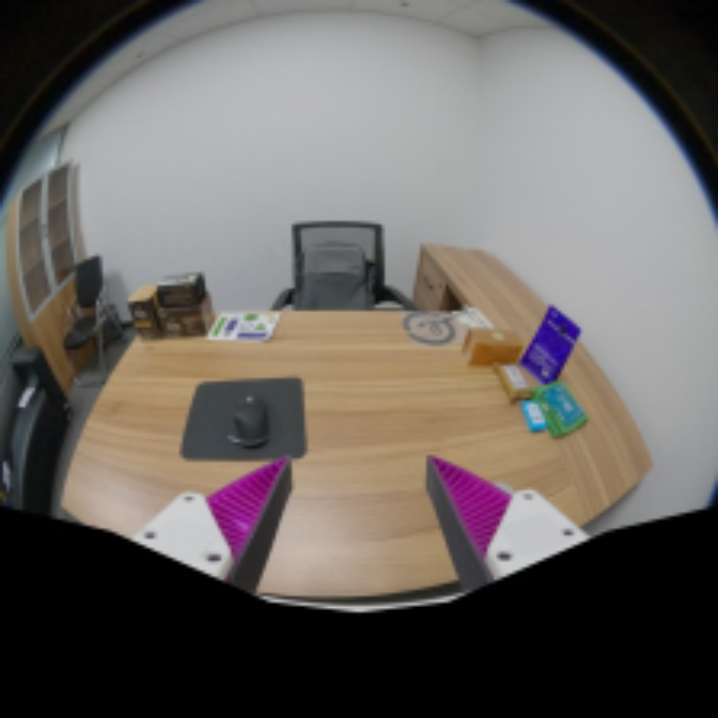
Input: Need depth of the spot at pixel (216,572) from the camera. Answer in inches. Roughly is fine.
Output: 2 in
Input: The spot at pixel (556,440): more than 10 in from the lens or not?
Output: Yes
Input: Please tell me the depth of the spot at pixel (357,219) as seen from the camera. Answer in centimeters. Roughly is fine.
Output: 170 cm
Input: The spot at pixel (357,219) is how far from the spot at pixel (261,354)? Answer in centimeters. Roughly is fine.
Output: 137 cm
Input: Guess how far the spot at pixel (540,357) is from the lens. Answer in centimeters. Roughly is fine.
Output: 66 cm
